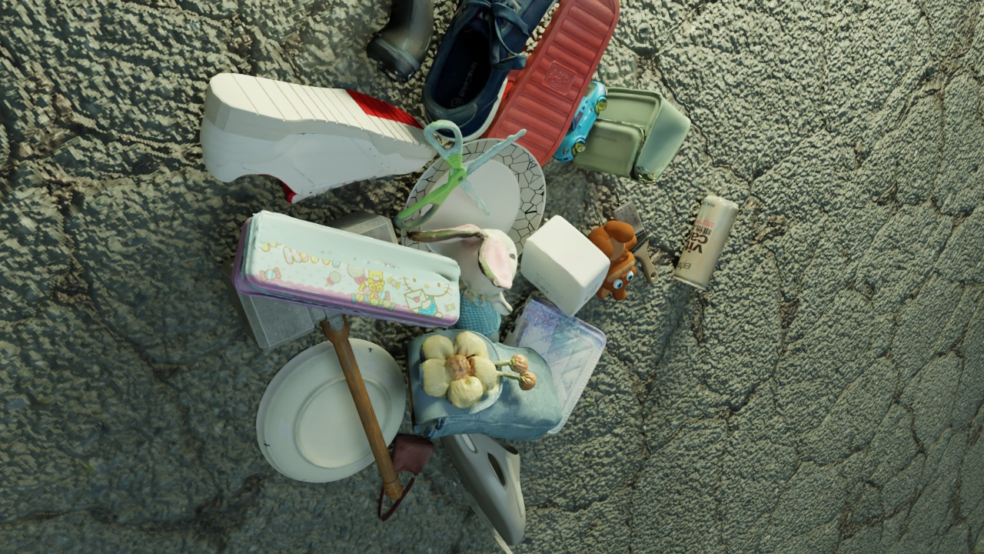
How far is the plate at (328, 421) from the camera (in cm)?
81.2
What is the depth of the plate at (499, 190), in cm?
82.1
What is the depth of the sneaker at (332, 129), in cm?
69.2
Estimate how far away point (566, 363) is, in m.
0.91
